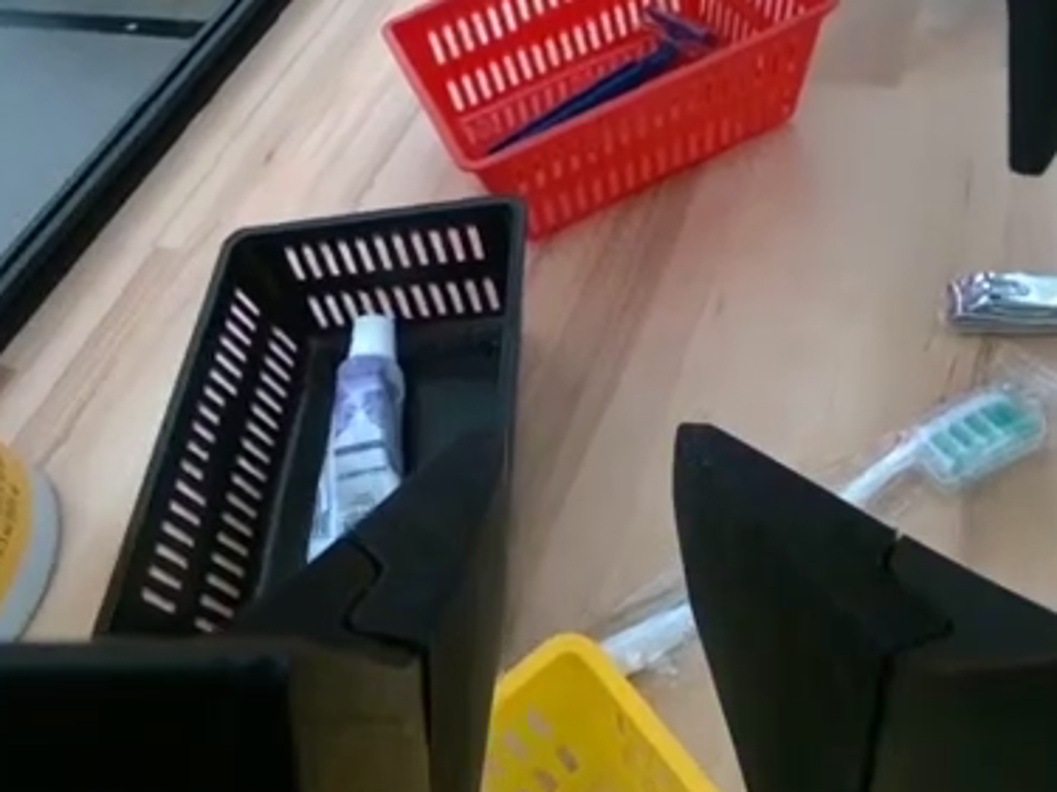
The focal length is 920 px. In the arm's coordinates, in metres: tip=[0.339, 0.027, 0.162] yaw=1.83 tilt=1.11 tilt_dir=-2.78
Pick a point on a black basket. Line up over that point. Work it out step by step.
Black basket: pixel (421, 263)
Going straight down, the gripper lands at: (674, 761)
Error right in the picture ≈ -0.069 m
Error up in the picture ≈ 0.176 m
Picture right, in the arm's axes = (cos(yaw), sin(yaw)) = (cos(1.83), sin(1.83)) = (-0.256, 0.967)
Picture up, in the arm's axes = (-sin(yaw), cos(yaw)) = (-0.967, -0.256)
Move = error right * picture right + error up * picture up = -0.069 * (-0.256, 0.967) + 0.176 * (-0.967, -0.256) = (-0.153, -0.112) m
Goal = tip + move = (0.339, 0.027) + (-0.153, -0.112) = (0.186, -0.085) m
Length of the move = sqrt((-0.153)^2 + (-0.112)^2) = 0.190 m
Lined up before the move (within 0.02 m)? 0.190 >= 0.02, so no
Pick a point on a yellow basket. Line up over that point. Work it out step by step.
Yellow basket: pixel (582, 751)
Going straight down, the gripper lands at: (674, 761)
Error right in the picture ≈ -0.023 m
Error up in the picture ≈ 0.012 m
Picture right, in the arm's axes = (cos(yaw), sin(yaw)) = (cos(1.83), sin(1.83)) = (-0.256, 0.967)
Picture up, in the arm's axes = (-sin(yaw), cos(yaw)) = (-0.967, -0.256)
Move = error right * picture right + error up * picture up = -0.023 * (-0.256, 0.967) + 0.012 * (-0.967, -0.256) = (-0.006, -0.025) m
Goal = tip + move = (0.339, 0.027) + (-0.006, -0.025) = (0.333, 0.002) m
Length of the move = sqrt((-0.006)^2 + (-0.025)^2) = 0.026 m
Lined up before the move (within 0.02 m)? 0.026 >= 0.02, so no
